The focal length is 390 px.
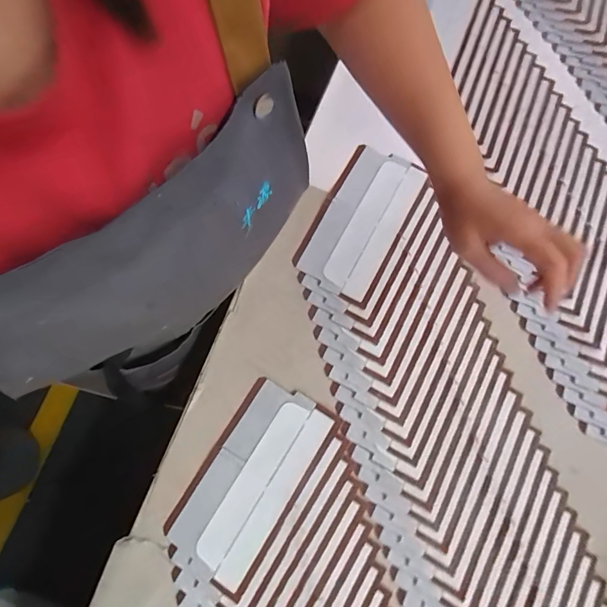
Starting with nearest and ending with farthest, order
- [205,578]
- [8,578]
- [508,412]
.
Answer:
[205,578] → [508,412] → [8,578]

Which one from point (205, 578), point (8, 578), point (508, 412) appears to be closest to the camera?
point (205, 578)

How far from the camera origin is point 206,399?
52.2 centimetres

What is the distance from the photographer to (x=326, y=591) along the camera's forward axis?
0.47 metres

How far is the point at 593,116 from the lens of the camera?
650mm

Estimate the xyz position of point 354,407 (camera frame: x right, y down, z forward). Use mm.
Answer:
(69, 141, 525)

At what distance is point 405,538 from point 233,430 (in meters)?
0.26

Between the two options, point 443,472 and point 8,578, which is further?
point 8,578

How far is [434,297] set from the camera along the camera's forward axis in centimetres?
55.4

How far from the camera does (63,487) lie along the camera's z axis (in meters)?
1.22

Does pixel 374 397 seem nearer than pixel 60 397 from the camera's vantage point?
Yes

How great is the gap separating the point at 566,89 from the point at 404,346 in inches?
21.67

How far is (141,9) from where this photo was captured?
0.16 meters

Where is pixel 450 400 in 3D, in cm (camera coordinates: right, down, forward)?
(20.1, 13.3, 52.9)

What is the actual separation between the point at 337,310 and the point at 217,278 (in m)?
0.29

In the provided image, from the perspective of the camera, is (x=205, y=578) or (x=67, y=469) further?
(x=67, y=469)

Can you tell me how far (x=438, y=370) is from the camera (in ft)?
1.75

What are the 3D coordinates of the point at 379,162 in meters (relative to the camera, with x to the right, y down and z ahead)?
(0.119, -0.222, 0.610)

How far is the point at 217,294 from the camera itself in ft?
1.01

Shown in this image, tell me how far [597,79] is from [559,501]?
2.240 feet

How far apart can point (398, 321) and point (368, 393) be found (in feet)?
0.36

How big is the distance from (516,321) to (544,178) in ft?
0.83

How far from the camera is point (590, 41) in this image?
2.210ft
